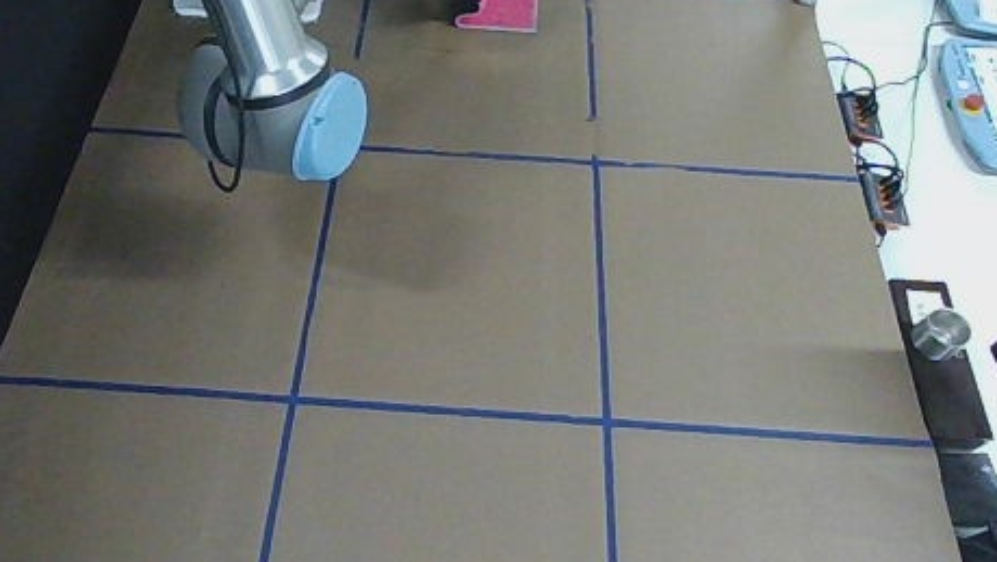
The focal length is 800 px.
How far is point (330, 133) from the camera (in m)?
0.828
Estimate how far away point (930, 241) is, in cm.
127.2
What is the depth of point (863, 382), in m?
1.033
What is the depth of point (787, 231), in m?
1.166
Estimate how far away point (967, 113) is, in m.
1.381
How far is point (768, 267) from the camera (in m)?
1.128
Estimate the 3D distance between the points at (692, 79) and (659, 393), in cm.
55.5
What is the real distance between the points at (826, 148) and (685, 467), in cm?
57.2
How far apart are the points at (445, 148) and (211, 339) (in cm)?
44.5
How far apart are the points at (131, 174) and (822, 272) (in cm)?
102.2
